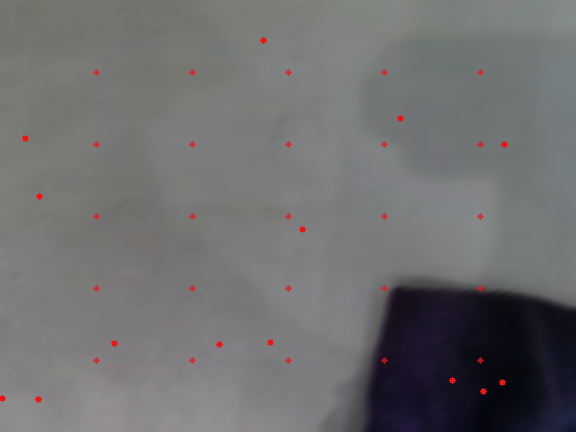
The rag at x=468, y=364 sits 22.4 cm from the camera.
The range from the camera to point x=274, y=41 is 22.8 cm.
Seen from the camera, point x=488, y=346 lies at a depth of 22.5 cm.
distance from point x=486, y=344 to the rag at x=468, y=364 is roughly 1.1 cm
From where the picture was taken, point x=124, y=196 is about 22.5 cm away.
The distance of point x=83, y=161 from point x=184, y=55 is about 6.1 cm.
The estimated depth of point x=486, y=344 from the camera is 22.5 cm.
